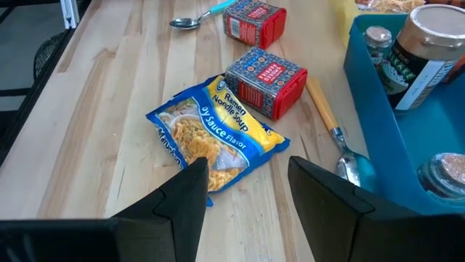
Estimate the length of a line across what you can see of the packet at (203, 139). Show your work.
True size ≈ 9.4 cm
Edge pixels: (175, 159), (246, 111)
Size in pixels = √((246 − 175)² + (159 − 111)²) = 86 px
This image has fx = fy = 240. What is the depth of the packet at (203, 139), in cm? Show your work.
Depth = focal length × true size ÷ size in pixels = 240 × 9.4 ÷ 86 = 26.2 cm
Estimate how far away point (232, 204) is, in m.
0.243
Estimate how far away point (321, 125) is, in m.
0.294
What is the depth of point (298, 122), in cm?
29.8
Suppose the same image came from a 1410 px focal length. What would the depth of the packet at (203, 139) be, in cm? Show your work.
Depth = focal length × true size ÷ size in pixels = 1410 × 9.4 ÷ 86 = 154.1 cm
